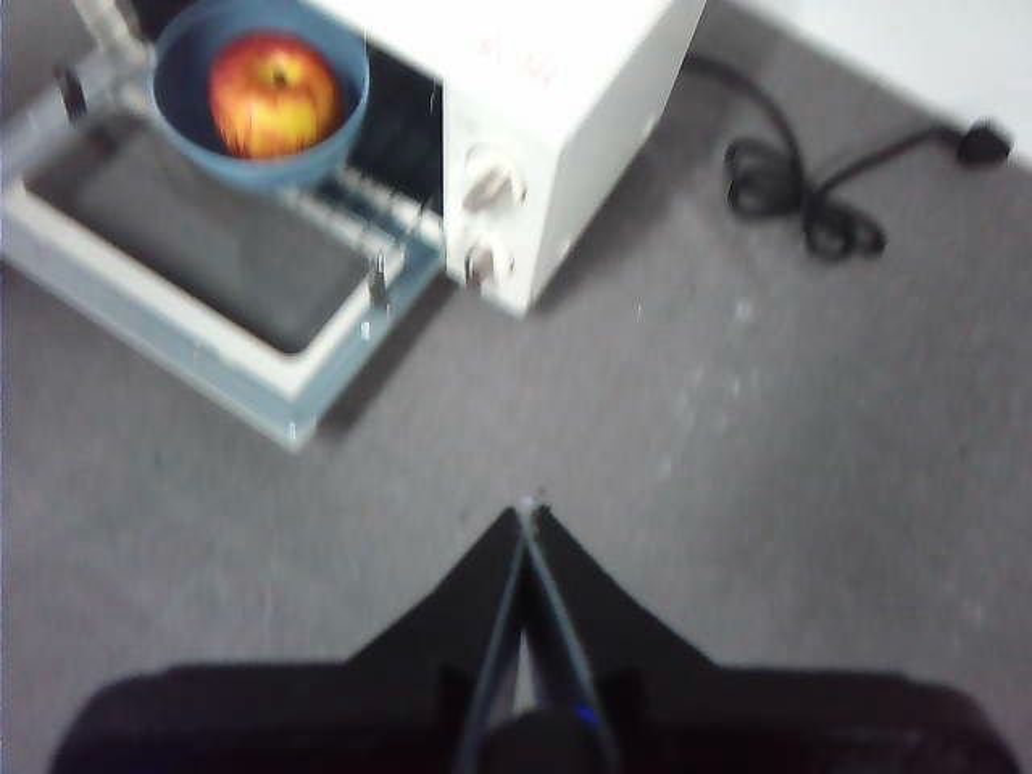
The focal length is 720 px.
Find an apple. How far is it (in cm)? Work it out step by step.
Pixel: (273, 92)
Endpoints: (208, 109), (336, 77)
Span in the image = sqrt((336 - 208)**2 + (109 - 77)**2) = 132 px
Real span ~ 7.2 cm
Depth = focal length * real span / span in the image = 720 * 7.2 / 132 = 39.3 cm
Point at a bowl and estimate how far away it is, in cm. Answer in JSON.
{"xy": [194, 129], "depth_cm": 41.6}
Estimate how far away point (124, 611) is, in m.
0.432
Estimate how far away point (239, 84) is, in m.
0.392
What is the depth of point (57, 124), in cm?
53.6
